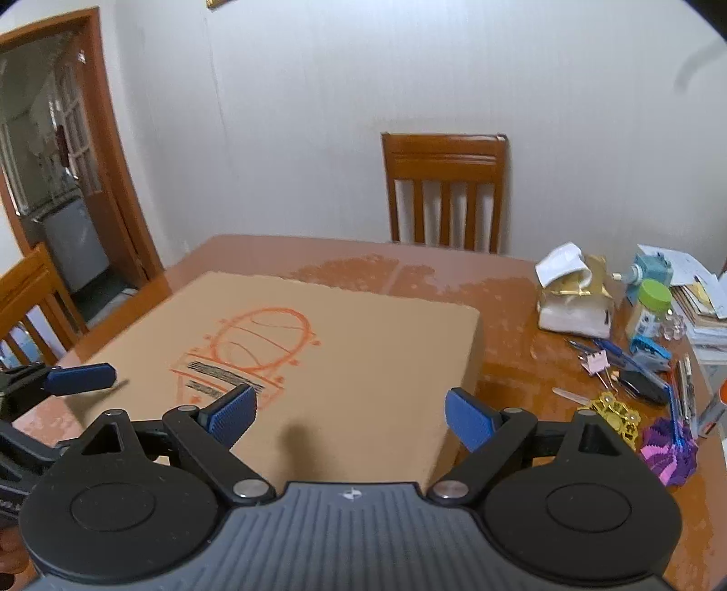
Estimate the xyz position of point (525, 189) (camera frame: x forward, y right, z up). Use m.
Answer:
(0.917, 0.546, 0.388)

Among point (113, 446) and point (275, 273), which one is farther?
point (275, 273)

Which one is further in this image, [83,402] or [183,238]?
[183,238]

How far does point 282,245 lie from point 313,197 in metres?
0.701

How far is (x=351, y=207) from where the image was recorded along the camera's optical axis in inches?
48.67

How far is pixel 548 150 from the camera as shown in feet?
2.652

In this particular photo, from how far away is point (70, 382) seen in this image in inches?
6.78

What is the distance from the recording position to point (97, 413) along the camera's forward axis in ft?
0.611

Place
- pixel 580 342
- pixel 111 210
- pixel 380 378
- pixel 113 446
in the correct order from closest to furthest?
pixel 113 446
pixel 380 378
pixel 580 342
pixel 111 210

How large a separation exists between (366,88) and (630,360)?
3.456 ft

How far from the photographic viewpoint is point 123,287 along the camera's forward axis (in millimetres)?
2314

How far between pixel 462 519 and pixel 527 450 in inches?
1.69

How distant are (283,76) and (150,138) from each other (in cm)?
101.6

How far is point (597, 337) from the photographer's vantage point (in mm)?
330

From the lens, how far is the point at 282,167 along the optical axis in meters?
1.258

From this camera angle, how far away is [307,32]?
2.840ft

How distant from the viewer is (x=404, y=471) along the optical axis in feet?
0.454

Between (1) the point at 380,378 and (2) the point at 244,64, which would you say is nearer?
(1) the point at 380,378

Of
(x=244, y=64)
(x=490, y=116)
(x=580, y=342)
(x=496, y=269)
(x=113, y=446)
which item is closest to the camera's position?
(x=113, y=446)

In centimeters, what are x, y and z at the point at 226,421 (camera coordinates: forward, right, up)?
(10.6, -4.3, -3.7)

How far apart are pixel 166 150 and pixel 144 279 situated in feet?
3.320

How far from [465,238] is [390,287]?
0.672 m

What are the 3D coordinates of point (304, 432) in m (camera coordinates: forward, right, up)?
(0.166, -0.025, -0.062)
